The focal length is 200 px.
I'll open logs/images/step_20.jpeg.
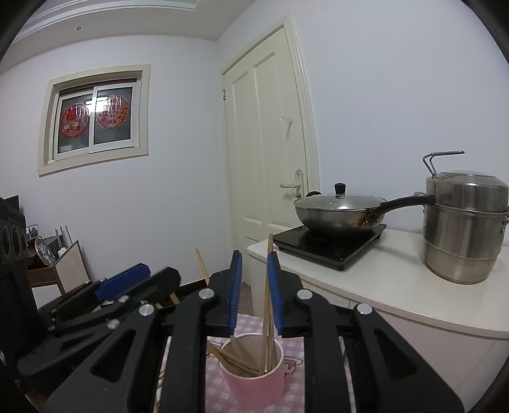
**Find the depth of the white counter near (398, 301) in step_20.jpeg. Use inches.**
10.6 in

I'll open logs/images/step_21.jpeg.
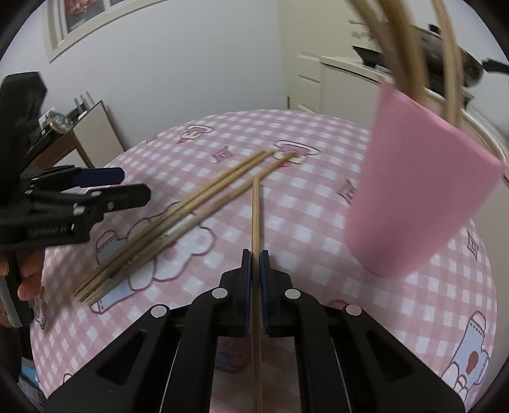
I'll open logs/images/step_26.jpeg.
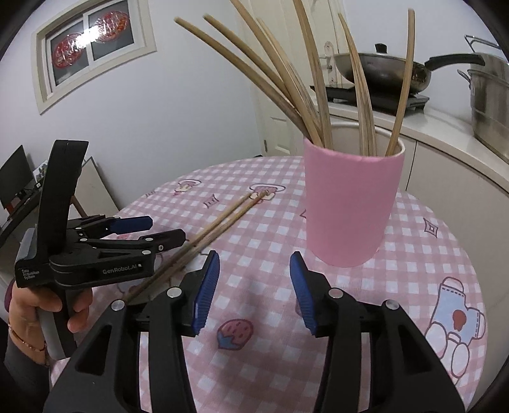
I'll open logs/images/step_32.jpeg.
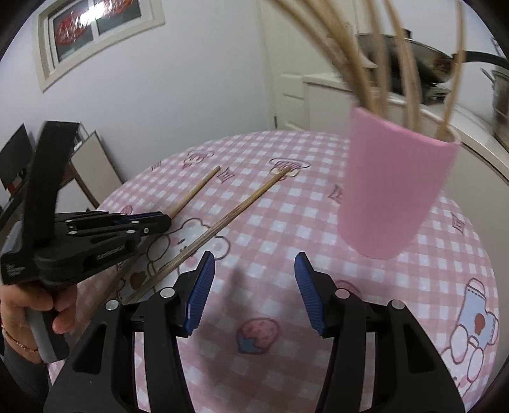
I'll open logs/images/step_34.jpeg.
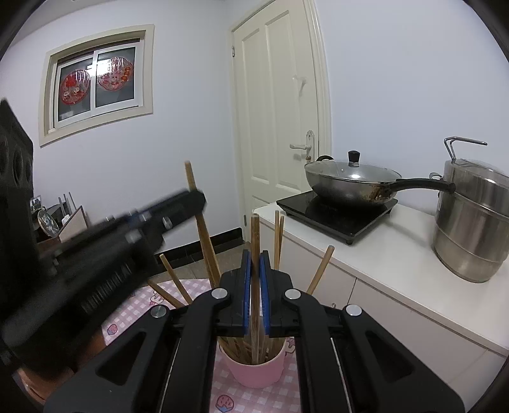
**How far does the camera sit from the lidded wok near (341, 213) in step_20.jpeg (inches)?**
18.8 in

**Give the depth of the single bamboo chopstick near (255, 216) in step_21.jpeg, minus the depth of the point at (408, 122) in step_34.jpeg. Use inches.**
-14.3 in

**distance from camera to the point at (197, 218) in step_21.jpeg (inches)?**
6.3 in

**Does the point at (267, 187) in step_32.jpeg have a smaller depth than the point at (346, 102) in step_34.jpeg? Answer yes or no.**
yes

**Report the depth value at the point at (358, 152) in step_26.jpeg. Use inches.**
6.4 in

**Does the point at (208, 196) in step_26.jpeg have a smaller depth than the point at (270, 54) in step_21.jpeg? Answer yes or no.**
yes

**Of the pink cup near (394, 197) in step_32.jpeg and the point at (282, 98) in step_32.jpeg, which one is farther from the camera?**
the point at (282, 98) in step_32.jpeg

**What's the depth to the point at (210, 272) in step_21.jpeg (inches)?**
5.1 in

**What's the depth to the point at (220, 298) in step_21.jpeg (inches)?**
3.0 in

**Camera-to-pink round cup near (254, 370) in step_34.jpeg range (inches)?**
6.4 in

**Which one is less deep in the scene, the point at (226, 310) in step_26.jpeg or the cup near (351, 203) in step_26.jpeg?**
the cup near (351, 203) in step_26.jpeg

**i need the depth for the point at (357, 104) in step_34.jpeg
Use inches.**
26.2 in

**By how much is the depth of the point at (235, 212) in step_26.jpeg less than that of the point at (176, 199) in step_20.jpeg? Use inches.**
50.0 in

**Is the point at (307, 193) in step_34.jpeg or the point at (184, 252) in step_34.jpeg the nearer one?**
the point at (307, 193) in step_34.jpeg

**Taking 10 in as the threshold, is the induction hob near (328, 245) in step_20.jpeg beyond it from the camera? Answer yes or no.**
yes

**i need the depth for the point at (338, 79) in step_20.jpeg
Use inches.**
28.2 in

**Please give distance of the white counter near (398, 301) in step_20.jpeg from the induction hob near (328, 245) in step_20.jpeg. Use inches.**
10.5 in

